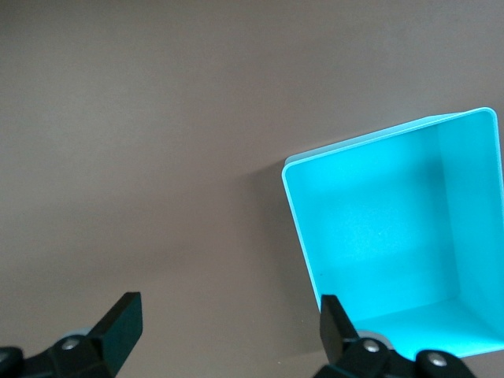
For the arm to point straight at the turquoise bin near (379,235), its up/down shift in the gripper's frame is 4.6 cm down.
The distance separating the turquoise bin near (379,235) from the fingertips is 36.7 cm.
